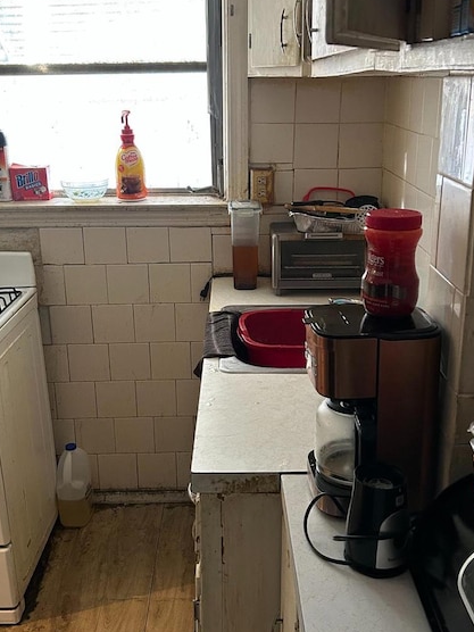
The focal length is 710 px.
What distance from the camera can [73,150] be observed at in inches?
104

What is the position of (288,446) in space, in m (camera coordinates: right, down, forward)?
(0.11, 0.27, 1.47)

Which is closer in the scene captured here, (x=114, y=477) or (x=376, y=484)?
(x=376, y=484)

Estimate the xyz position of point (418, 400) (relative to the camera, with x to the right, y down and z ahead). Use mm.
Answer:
(315, 146, 1226)

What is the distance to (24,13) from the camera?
2.50m

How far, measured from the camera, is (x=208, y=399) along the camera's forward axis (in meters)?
1.69

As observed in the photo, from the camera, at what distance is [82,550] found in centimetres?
261

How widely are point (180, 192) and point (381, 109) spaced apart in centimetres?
80

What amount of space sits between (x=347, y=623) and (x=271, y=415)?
0.62 m

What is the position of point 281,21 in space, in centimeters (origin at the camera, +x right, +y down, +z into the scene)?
(13, -84, 198)

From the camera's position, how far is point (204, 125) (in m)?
2.63

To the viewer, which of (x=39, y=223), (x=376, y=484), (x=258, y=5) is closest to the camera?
(x=376, y=484)

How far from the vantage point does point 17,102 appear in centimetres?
260

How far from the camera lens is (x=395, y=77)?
2.33 m

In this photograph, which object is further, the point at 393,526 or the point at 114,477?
the point at 114,477

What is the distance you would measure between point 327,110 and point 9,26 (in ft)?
3.89

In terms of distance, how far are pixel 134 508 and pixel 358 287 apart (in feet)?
4.20

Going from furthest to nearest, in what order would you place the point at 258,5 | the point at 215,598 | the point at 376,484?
1. the point at 258,5
2. the point at 215,598
3. the point at 376,484

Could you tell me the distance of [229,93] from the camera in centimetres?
246

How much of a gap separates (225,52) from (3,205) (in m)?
0.96

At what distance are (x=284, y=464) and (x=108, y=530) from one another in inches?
60.3

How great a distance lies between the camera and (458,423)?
3.90 ft

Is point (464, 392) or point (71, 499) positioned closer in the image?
point (464, 392)
